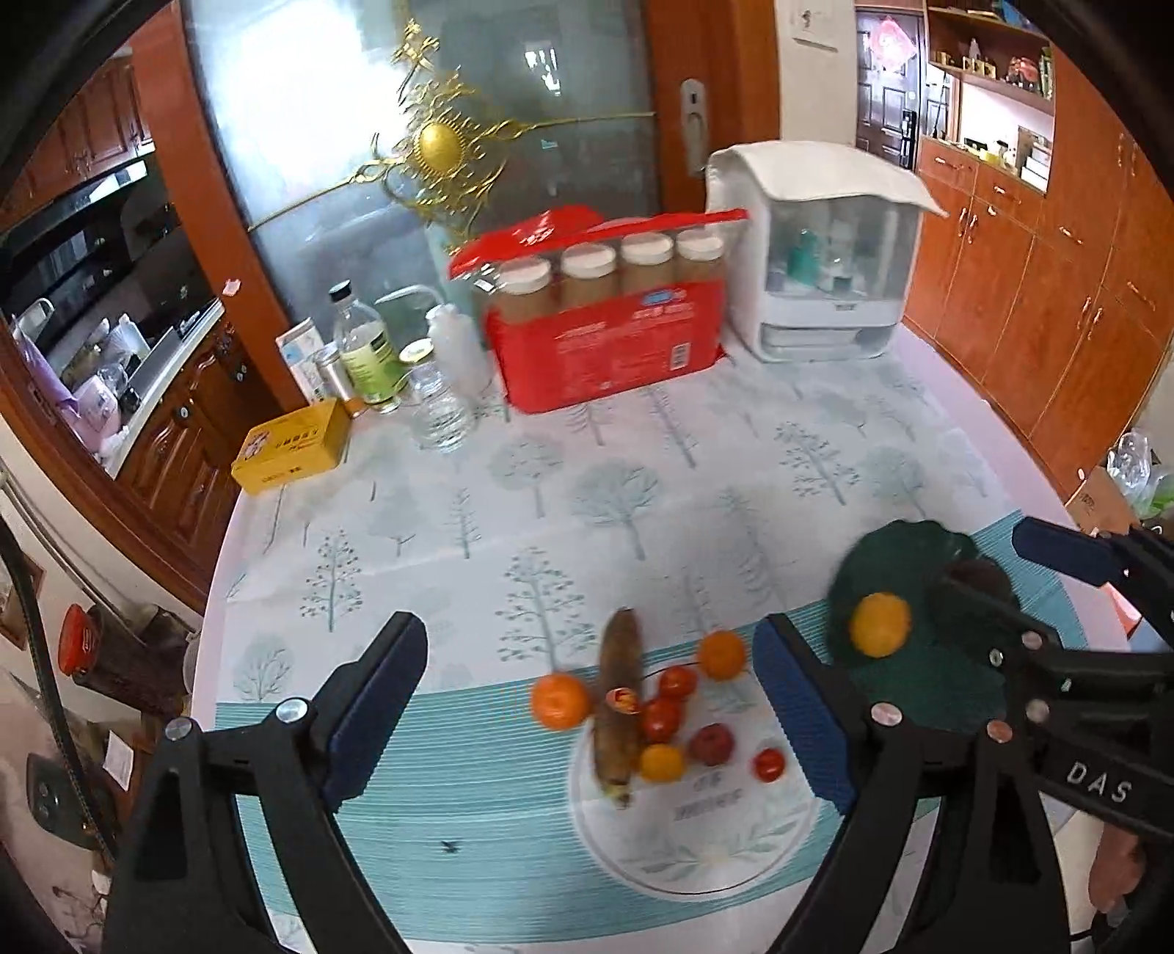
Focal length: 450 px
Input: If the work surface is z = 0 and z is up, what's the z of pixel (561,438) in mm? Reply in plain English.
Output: Its height is 0 millimeters.
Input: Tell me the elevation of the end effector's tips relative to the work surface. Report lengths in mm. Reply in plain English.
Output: The drop is 245 millimeters.
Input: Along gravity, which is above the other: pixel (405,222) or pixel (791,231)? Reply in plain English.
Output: Pixel (405,222) is higher.
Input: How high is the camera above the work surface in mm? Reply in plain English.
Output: The camera is at 369 millimeters.
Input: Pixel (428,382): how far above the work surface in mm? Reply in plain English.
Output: Its height is 47 millimeters.
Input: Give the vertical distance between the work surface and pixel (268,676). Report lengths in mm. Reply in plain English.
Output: It's 0 millimeters up.
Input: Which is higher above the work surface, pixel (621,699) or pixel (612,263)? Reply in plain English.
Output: Pixel (612,263) is higher.
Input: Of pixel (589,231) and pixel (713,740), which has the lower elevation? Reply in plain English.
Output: Pixel (713,740) is lower.
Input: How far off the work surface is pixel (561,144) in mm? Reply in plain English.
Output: Its height is 290 millimeters.
